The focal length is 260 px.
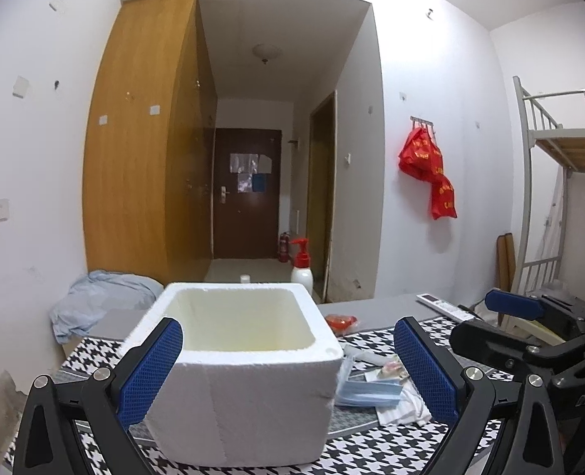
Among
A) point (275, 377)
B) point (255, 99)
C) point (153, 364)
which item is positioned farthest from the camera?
point (255, 99)

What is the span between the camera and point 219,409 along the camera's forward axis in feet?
0.547

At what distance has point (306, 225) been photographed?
3050 mm

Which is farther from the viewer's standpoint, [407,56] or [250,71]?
[250,71]

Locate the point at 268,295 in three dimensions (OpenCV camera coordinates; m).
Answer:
(-0.031, 0.074, 0.323)

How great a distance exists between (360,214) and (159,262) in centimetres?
135.8

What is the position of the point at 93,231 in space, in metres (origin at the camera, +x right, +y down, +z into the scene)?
(-1.226, -0.044, 1.232)

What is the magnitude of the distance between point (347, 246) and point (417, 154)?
3.031ft

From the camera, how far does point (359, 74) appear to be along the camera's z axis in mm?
1629

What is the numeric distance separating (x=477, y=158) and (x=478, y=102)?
0.547 m

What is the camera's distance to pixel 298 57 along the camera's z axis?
229.6cm

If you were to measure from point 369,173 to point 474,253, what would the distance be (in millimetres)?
1150

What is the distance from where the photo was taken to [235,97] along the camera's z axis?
354.7cm

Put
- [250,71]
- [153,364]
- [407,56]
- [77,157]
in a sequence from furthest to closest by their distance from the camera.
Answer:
[250,71]
[407,56]
[77,157]
[153,364]

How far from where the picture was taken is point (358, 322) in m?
0.556

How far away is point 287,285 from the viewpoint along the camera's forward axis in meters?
0.333

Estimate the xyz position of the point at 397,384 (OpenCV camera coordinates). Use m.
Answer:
(0.150, 0.206, 0.297)

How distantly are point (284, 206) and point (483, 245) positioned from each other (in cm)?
293.9

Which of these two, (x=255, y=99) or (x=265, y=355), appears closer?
(x=265, y=355)

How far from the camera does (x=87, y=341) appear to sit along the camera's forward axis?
363mm

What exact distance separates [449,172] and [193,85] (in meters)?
2.091

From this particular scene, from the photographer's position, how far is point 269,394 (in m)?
0.171

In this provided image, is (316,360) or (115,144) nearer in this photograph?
(316,360)
